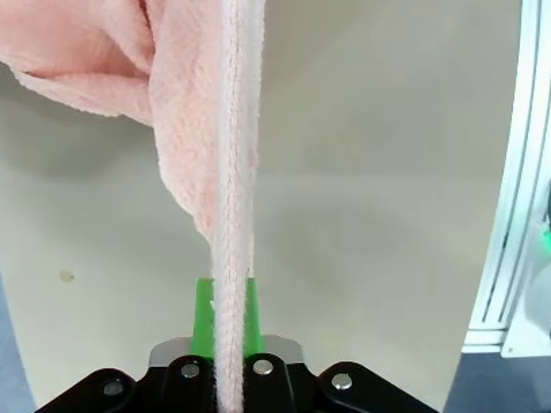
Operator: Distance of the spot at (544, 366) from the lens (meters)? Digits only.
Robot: 1.710
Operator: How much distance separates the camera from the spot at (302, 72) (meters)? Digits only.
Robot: 0.465
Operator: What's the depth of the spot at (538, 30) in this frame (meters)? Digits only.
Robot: 0.571
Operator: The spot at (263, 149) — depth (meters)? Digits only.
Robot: 0.496
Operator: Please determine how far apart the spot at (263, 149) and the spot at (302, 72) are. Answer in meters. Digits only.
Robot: 0.088
